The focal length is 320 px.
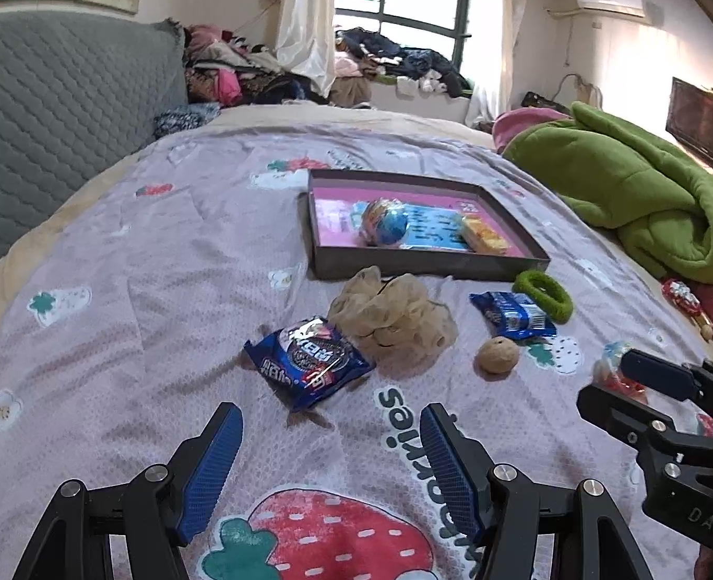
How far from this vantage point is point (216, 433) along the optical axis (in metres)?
0.085

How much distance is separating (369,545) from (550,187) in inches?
35.13

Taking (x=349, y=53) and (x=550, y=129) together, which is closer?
(x=550, y=129)

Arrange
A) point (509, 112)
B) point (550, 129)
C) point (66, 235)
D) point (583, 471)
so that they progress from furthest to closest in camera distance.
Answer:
point (509, 112) → point (550, 129) → point (66, 235) → point (583, 471)

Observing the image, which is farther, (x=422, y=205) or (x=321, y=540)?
(x=422, y=205)

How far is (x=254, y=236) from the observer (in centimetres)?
35.4

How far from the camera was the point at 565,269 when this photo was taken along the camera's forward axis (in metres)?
0.403

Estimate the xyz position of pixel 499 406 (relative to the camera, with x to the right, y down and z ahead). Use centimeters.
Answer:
(10.5, 8.1, 20.6)

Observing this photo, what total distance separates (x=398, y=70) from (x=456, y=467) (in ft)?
9.986

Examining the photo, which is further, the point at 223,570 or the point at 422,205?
the point at 422,205

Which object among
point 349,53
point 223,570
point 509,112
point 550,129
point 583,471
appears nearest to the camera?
point 223,570

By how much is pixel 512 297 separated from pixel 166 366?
1.021 feet

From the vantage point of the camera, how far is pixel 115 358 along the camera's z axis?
0.638ft

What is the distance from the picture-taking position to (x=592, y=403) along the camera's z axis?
0.114 metres

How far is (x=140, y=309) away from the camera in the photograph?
23.9 centimetres

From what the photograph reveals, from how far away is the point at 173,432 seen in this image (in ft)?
0.530

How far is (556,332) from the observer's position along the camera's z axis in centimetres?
26.6

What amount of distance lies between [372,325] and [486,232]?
25.7 cm

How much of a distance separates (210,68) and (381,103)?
157.6 cm

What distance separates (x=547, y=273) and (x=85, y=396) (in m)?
0.518

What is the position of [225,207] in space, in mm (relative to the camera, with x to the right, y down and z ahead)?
(-177, -116, 407)

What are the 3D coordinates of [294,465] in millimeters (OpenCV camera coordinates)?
(-34, 99, 161)

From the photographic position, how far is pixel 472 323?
0.283 meters
